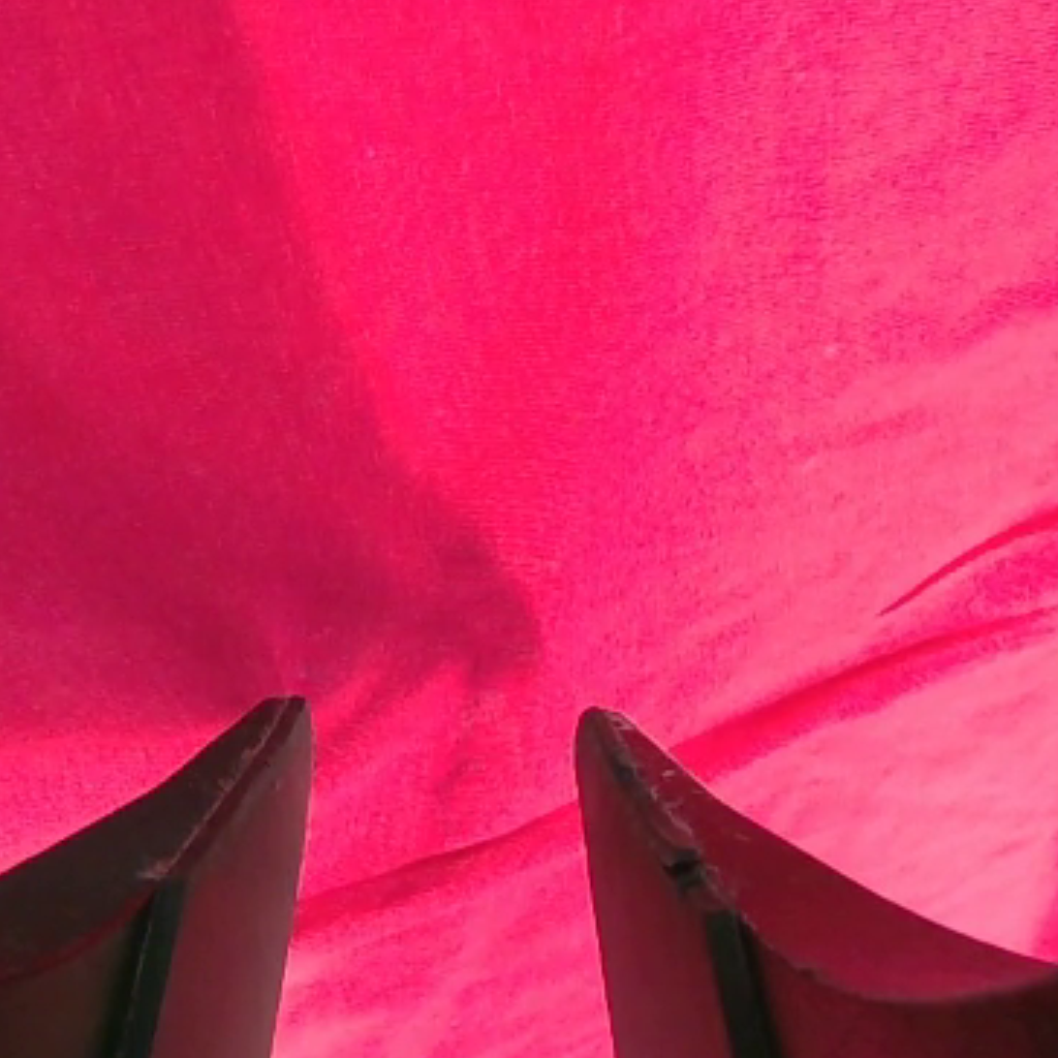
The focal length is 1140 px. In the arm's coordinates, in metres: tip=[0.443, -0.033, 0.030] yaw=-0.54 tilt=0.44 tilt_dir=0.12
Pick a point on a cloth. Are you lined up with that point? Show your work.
Cloth: at (789, 318)
Going straight down, the gripper lands at: (402, 657)
Gap right in the image ≈ 0.054 m
Gap up in the image ≈ 0.045 m
Image right, in the arm's axes = (cos(yaw), sin(yaw)) = (cos(-0.54), sin(-0.54)) = (0.858, -0.514)
Image up, in the arm's axes = (-sin(yaw), cos(yaw)) = (0.514, 0.858)
Move = gap right × image right + gap up × image up = 0.054 × (0.858, -0.514) + 0.045 × (0.514, 0.858) = (0.069, 0.011) m
New position = tip + move = (0.443, -0.033) + (0.069, 0.011) = (0.512, -0.022) m
Length of the move = √(0.069² + 0.011²) = 0.070 m
Lined up (within 0.02 m)? 0.070 ≥ 0.02, so no
